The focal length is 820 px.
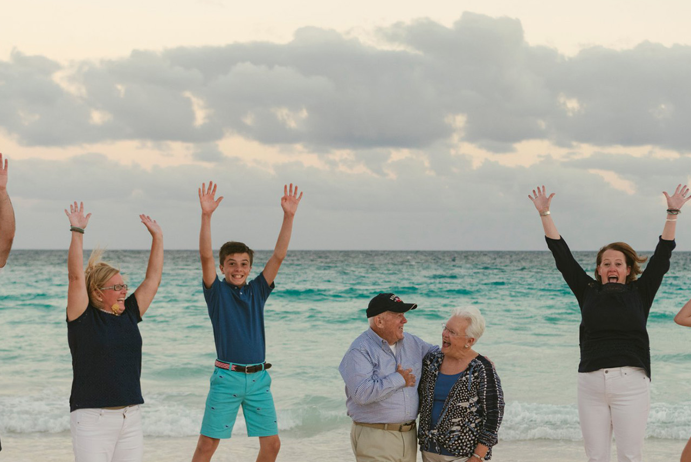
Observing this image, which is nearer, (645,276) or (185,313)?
(645,276)

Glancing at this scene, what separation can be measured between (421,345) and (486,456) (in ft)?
2.57

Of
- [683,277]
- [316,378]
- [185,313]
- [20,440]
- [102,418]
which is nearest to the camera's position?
[102,418]

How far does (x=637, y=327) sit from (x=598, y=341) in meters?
0.27

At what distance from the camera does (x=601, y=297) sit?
535 cm

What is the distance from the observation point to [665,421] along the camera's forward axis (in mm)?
11173

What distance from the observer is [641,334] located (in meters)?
5.28

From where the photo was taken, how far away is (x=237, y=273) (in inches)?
235

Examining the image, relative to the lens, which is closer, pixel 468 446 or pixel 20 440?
pixel 468 446

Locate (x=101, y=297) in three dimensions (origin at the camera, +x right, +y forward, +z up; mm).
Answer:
(-1416, 4969, -390)

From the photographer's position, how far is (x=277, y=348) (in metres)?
19.1

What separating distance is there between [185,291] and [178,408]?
1739 centimetres

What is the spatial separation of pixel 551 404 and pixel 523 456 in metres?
3.57

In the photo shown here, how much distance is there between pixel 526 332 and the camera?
855 inches

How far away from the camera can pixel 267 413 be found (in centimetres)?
599

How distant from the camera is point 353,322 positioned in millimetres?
23336

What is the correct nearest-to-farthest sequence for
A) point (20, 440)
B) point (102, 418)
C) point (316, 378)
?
point (102, 418) < point (20, 440) < point (316, 378)

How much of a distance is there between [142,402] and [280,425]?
705 centimetres

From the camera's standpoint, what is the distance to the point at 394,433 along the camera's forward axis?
4.98 m

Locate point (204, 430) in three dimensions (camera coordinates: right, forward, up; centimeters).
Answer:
(-101, 603, -144)

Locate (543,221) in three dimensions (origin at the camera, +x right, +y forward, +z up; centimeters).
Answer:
(140, 574, 7)

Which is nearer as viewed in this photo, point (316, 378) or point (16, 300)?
point (316, 378)

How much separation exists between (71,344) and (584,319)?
3.32 meters
